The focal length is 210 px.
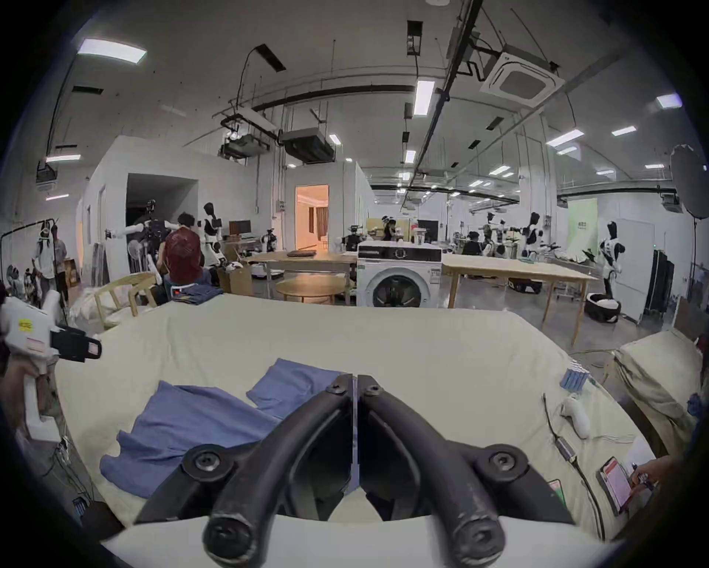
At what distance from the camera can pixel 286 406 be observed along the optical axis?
40.0cm

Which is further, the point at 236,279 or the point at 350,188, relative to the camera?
the point at 350,188

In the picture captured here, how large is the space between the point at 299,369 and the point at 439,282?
46.19 inches

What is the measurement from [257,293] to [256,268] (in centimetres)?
102.2

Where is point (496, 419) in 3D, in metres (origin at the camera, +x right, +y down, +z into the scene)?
(0.320, 0.306, 0.338)

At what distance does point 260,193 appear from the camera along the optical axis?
18.345 feet

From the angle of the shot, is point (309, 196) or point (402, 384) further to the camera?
point (309, 196)

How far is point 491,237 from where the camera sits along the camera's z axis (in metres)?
4.264

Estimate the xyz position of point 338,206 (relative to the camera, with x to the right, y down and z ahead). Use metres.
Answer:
(-0.506, -2.402, 6.168)

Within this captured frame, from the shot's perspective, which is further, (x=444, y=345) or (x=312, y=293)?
(x=312, y=293)

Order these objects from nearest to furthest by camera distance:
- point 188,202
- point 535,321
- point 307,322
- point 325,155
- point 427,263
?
point 307,322 → point 427,263 → point 535,321 → point 188,202 → point 325,155

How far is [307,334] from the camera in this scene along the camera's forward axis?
76.5 cm

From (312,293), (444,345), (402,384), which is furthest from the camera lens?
(312,293)

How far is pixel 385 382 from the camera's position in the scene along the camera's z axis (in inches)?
20.12

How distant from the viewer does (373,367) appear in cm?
57.6

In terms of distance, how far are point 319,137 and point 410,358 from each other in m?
5.656

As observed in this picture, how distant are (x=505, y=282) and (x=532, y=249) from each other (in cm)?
94.6

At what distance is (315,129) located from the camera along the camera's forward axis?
4254 millimetres

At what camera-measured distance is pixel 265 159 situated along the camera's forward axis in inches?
209.29

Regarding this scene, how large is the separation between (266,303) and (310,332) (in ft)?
1.460

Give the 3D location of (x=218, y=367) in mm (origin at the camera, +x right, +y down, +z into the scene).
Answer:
(-407, 247, 510)

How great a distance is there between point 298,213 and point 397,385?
691.0cm

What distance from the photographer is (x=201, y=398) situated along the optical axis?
36.6 centimetres
